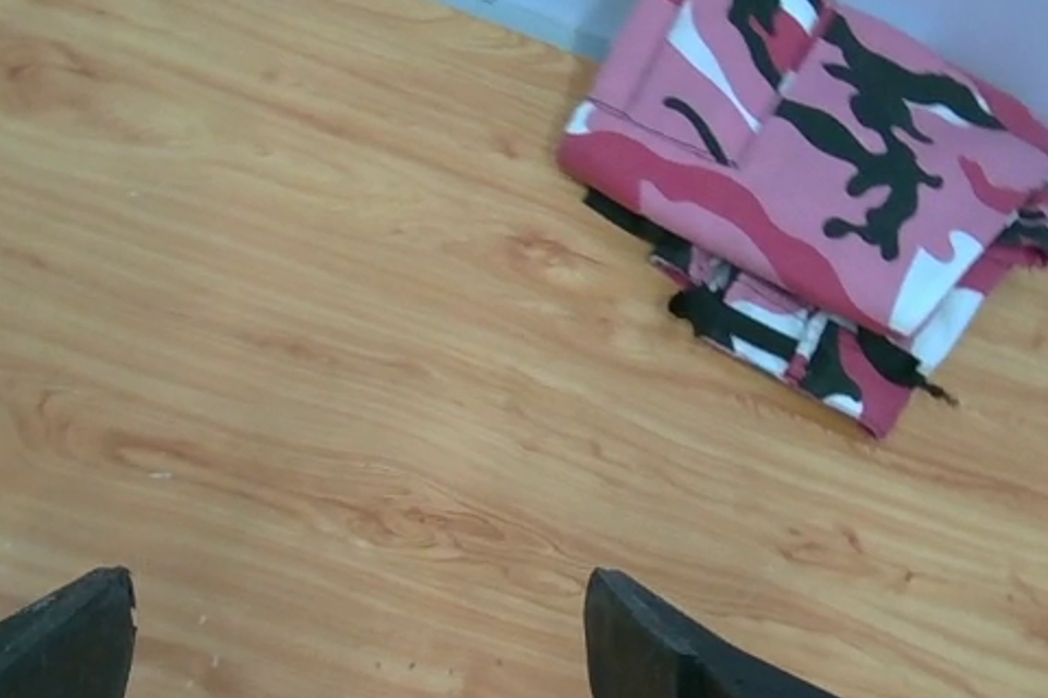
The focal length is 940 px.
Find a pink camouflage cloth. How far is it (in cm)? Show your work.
Location: (822, 169)
Edge pixels: (601, 73), (990, 290)
Size in the image = sqrt((990 - 601)**2 + (290 - 73)**2) = 445 px
Actual size ~ 25.8 cm
Distance from the camera = focal length * actual size / size in the image = 940 * 25.8 / 445 = 54.5 cm
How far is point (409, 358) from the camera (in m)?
0.52
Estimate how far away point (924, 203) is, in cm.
51.2
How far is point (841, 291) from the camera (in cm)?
51.3
